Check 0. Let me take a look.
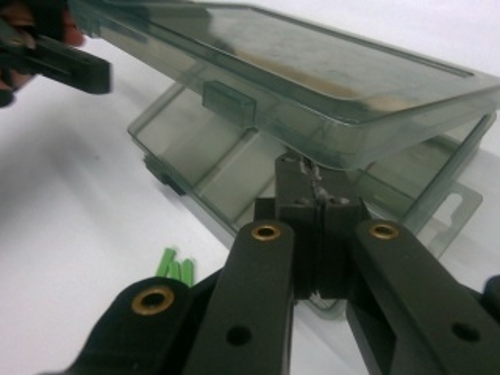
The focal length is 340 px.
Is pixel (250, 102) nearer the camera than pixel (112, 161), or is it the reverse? pixel (250, 102)
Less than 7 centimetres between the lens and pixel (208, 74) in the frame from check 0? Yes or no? no
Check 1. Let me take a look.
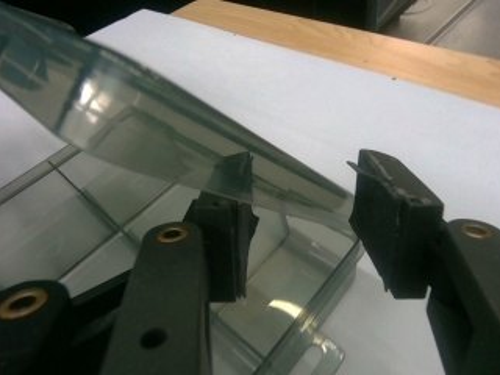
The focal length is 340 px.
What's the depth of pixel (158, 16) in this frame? approx. 49.4 centimetres
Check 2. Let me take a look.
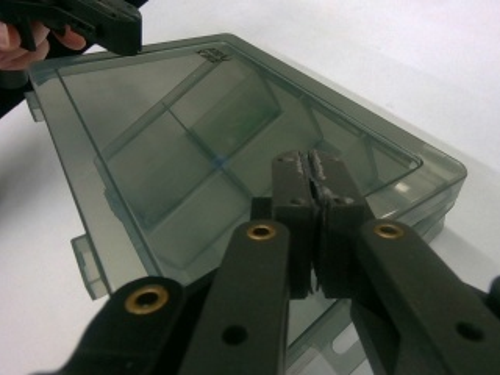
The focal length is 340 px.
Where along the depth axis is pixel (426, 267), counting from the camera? approx. 5.8 centimetres
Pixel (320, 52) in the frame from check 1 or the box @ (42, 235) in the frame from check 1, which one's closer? the box @ (42, 235) in the frame from check 1
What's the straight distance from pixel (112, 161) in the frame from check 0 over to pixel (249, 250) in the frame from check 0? approx. 27.2 centimetres
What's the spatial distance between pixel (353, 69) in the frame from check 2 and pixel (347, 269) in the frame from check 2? approx. 20.5 centimetres
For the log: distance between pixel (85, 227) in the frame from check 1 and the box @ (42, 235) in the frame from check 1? approx. 2.2 centimetres
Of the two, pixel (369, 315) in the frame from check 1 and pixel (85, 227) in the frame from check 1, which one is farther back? pixel (85, 227) in the frame from check 1
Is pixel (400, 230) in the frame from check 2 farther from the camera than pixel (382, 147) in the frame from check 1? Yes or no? no
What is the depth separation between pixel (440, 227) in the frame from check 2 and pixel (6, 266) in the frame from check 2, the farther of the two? approx. 13.6 centimetres
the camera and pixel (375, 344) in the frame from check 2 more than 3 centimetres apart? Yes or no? yes
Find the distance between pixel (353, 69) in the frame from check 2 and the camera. approx. 24.5 centimetres
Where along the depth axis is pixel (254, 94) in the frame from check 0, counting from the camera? approx. 10.2 centimetres
